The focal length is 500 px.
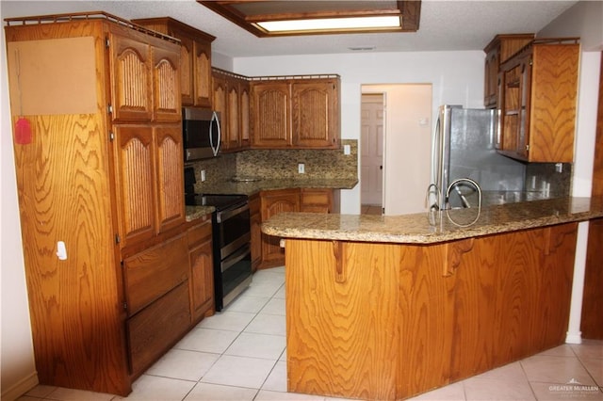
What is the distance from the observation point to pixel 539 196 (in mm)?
3908

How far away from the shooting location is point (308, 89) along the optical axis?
5.34 meters

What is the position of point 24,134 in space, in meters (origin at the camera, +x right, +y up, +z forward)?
(-1.45, 0.35, 2.59)

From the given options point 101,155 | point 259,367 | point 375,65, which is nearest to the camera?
point 101,155

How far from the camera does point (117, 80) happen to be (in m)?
2.55

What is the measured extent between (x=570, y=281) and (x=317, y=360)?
1.80m

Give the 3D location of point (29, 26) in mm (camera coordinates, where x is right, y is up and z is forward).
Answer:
(-1374, 878, 2504)

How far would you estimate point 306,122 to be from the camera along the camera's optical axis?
538 cm

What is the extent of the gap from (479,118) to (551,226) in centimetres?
171

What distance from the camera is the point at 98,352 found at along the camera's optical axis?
2734mm

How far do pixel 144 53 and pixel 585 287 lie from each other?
3.16 m

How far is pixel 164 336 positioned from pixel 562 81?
310 centimetres

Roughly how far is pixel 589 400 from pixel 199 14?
344cm

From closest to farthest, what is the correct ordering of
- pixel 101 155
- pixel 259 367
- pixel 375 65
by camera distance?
pixel 101 155 < pixel 259 367 < pixel 375 65

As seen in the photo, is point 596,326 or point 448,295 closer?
point 448,295

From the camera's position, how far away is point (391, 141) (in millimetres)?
7227

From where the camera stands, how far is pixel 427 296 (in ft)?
8.59

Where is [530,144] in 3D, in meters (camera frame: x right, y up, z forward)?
(1.57, 0.38, 3.39)

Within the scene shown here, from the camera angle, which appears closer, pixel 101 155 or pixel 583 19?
pixel 101 155

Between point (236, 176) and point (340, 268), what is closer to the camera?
point (340, 268)

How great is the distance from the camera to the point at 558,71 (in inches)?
130

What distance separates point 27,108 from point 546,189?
3634 millimetres

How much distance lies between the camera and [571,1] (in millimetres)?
3338
